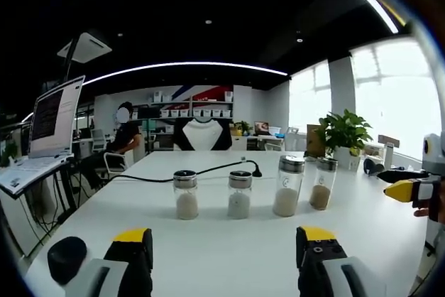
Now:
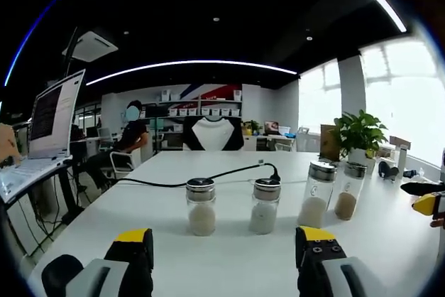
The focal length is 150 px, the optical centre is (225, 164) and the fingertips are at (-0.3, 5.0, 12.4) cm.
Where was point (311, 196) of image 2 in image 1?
[283, 187]
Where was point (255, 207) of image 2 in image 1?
[231, 196]
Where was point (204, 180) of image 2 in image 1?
[188, 171]
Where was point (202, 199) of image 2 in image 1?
[186, 186]
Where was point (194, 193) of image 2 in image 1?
[179, 181]
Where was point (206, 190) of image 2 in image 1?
[189, 179]
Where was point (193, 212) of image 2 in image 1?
[179, 200]
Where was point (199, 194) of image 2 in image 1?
[184, 182]
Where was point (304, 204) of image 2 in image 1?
[277, 194]
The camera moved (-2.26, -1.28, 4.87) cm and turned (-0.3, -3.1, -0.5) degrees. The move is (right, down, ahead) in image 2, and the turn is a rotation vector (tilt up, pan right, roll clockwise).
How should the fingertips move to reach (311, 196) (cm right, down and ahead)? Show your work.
Same point in image 1: (283, 187)
Lens distortion: too large to triangulate
Depth ≈ 23.1 cm
Right of the camera ≈ 15.3 cm
Down from the camera ≈ 5.7 cm
From the fingertips = (right, down, depth) − fingertips = (15.3, 5.7, 23.1) − (-0.3, 5.0, 12.4) = (15.6, 0.7, 10.7) cm
Between the fingers? no
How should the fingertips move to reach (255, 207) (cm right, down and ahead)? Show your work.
Same point in image 1: (231, 196)
Lens distortion: too large to triangulate
Depth ≈ 23.5 cm
Right of the camera ≈ 4.9 cm
Down from the camera ≈ 7.1 cm
From the fingertips = (right, down, depth) − fingertips = (4.9, 7.1, 23.5) − (-0.3, 5.0, 12.4) = (5.2, 2.1, 11.1) cm
Between the fingers? no
